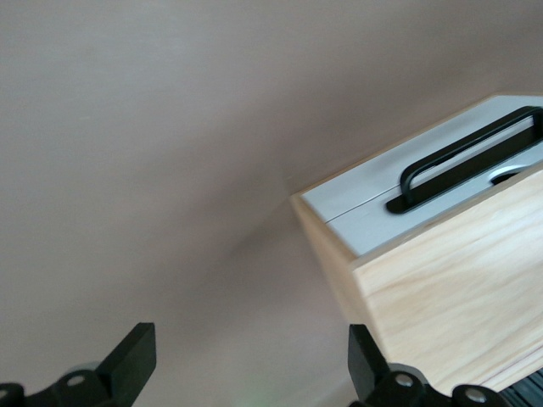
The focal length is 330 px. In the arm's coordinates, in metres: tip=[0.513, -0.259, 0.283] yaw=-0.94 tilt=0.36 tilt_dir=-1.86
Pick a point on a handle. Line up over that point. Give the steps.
Handle: at (411, 198)
Where the gripper would land: (215, 176)
Gap right in the image ~ 0.181 m
Gap up in the image ~ 0.005 m (measured in the arm's xy plane; from this camera angle, the point appears below the landing spot)
Image right, in the arm's axes = (cos(yaw), sin(yaw)) = (cos(-0.94), sin(-0.94)) = (0.590, -0.808)
Image up, in the arm's axes = (-sin(yaw), cos(yaw)) = (0.808, 0.590)
Move = gap right * image right + gap up * image up = 0.181 * (0.590, -0.808) + 0.005 * (0.808, 0.590) = (0.111, -0.143) m
Goal = tip + move = (0.513, -0.259) + (0.111, -0.143) = (0.624, -0.402) m
Length of the move = sqrt(0.111**2 + (-0.143)**2) = 0.181 m
Lined up to begin with (within 0.02 m)? 0.181 >= 0.02, so no
